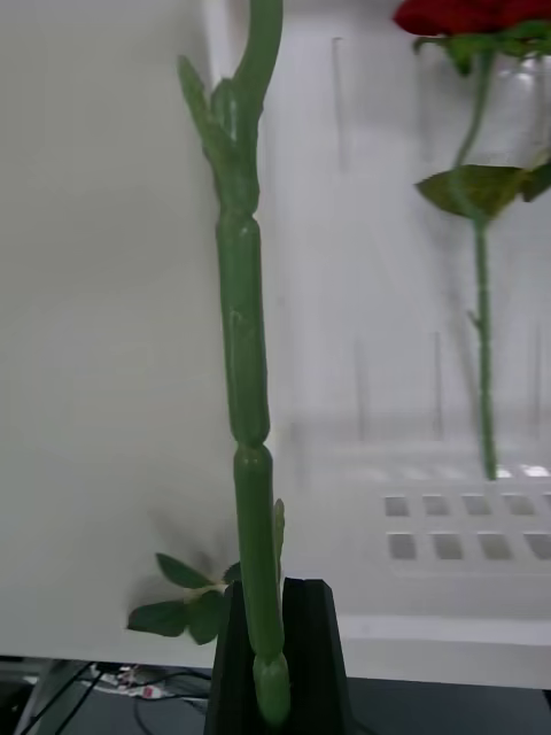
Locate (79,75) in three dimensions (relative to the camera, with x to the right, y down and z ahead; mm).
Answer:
(-125, -193, 294)

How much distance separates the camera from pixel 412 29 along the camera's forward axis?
9.89 inches

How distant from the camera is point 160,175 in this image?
300 mm

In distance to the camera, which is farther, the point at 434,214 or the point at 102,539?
the point at 102,539

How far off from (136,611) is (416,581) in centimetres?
26.3

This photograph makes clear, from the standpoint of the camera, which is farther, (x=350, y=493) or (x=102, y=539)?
(x=102, y=539)

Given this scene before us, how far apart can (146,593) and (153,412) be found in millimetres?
163

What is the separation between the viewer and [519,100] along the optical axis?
0.254 m

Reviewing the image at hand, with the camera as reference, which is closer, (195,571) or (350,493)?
(350,493)

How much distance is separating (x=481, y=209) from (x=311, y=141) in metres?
0.110

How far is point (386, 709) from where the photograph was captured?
14.58 inches

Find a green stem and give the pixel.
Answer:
(243, 346)

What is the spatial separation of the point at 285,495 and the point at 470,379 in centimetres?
15.3

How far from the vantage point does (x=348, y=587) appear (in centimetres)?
24.0

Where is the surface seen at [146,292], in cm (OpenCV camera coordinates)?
(-8.7, -5.4, 32.0)

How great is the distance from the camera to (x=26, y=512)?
0.382m

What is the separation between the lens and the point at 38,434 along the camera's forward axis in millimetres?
362

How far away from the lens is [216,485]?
1.134ft
